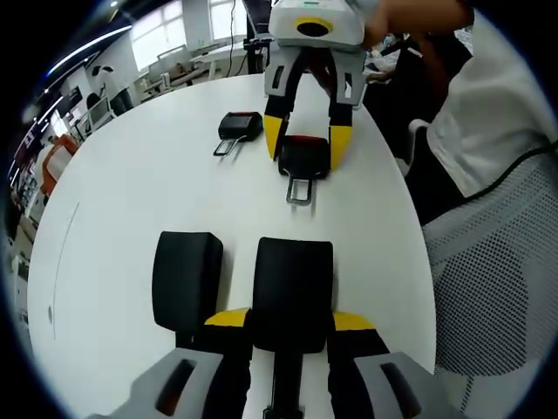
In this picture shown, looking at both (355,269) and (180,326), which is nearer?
(180,326)

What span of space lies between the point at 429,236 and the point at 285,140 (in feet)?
0.594

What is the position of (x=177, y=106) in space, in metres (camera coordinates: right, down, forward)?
(-0.257, -0.273, 0.315)

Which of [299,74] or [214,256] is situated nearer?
[214,256]

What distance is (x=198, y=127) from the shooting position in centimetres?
24.3

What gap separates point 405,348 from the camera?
3.98 inches

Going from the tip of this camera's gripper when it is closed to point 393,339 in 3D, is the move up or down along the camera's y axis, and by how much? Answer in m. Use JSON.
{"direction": "down", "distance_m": 0.034}

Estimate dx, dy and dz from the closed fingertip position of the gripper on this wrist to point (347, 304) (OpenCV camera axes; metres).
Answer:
(0.042, 0.003, 0.009)

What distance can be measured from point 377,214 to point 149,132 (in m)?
0.409

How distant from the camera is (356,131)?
23.6 centimetres

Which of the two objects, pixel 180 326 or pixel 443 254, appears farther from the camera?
pixel 443 254

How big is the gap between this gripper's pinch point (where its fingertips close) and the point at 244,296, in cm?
3.7

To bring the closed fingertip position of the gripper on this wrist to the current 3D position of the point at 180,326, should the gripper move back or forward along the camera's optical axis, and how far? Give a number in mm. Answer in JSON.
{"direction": "back", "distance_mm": 20}

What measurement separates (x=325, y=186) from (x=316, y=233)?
5.4 cm

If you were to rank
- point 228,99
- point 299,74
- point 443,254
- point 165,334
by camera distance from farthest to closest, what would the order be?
point 228,99
point 299,74
point 443,254
point 165,334

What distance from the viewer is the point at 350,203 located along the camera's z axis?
170 mm

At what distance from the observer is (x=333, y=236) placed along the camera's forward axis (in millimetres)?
153

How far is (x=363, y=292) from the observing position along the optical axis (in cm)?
12.9

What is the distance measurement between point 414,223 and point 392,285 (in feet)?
0.242

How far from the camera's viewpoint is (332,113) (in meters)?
0.153

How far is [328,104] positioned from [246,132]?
7.13 inches

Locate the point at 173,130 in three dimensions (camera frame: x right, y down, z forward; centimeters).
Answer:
(-19.5, -15.9, 24.7)

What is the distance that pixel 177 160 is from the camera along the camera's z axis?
204mm

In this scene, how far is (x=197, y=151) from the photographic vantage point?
0.211 meters

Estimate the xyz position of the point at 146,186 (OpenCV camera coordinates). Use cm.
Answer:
(-17.9, -4.6, 18.4)

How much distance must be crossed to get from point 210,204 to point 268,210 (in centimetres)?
5.9

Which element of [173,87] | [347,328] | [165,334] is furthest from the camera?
[173,87]
